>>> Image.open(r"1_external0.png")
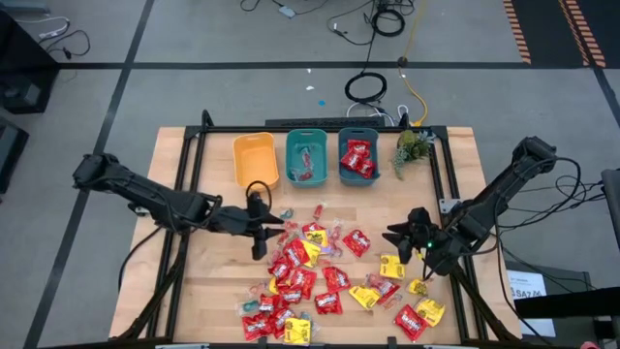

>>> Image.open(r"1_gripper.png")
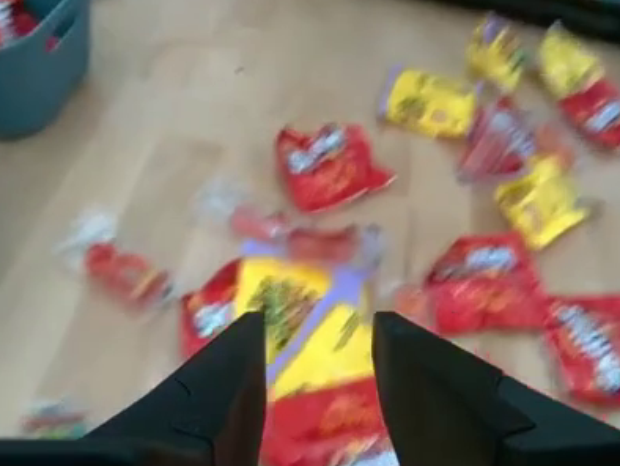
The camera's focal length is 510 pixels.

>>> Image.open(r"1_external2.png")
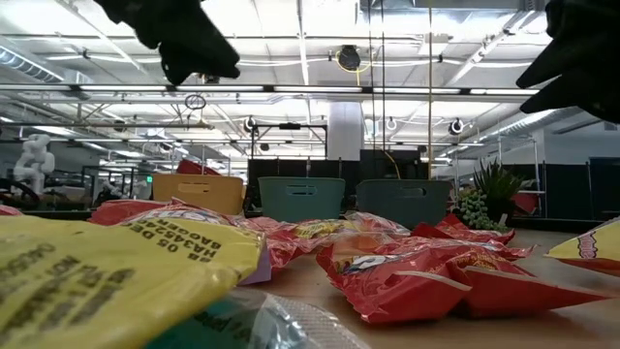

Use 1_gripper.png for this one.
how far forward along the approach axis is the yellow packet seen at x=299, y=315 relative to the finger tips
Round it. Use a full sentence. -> Projected onto the approach axis, the distance from the fingertips to the yellow packet seen at x=299, y=315 comes to 0.16 metres.
